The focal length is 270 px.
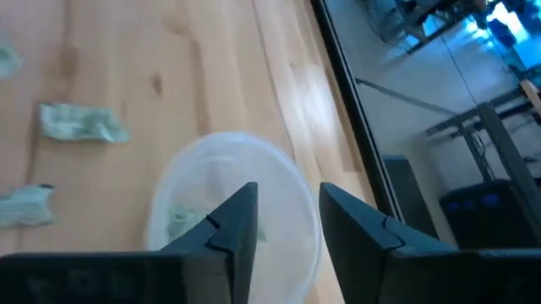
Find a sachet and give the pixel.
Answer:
(180, 221)

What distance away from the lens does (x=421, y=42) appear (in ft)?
11.156

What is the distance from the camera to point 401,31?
124.29 inches

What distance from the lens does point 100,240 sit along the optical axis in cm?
18.0

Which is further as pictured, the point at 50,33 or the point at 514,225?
the point at 514,225

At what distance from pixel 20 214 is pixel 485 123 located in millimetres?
2988

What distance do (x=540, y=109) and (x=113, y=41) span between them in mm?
2895

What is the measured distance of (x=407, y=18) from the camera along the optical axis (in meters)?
2.926

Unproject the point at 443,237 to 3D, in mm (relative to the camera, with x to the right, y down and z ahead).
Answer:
(1362, 685, 2132)

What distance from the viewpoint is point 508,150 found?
218.2cm

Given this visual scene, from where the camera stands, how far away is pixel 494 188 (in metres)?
2.046

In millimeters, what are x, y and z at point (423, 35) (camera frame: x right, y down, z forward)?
(1830, -1358, 3243)

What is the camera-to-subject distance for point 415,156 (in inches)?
95.29

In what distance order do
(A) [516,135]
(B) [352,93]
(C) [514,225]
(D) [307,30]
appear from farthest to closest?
(A) [516,135] → (C) [514,225] → (D) [307,30] → (B) [352,93]

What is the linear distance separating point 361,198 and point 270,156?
0.709ft

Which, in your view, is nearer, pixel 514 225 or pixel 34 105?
pixel 34 105

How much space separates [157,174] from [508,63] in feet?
14.371

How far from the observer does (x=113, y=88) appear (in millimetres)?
226
